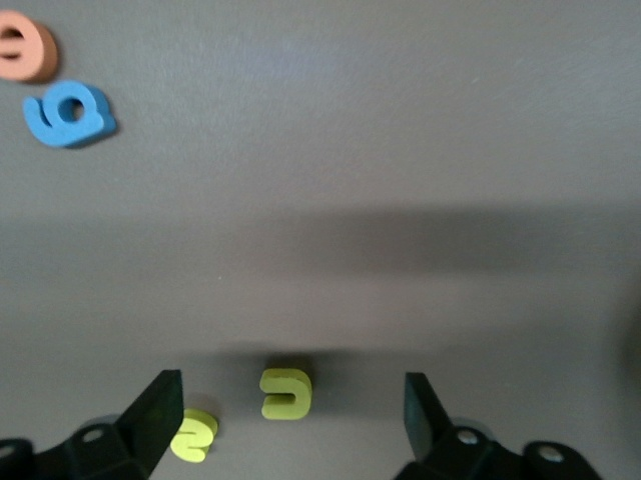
(1) What's the distance to the surface at x=441, y=231 from the camera position, in meters?
Solution: Close to 0.173 m.
(2) The surface at x=131, y=267 — depth, in meters?
Solution: I'd say 0.185 m.
(3) How far back from the lens is the surface at x=548, y=170, in meters?
Solution: Roughly 0.165 m.
(4) Can you tell how far the surface at x=181, y=399 is from the camera, in meters?
Solution: It's about 0.150 m away.
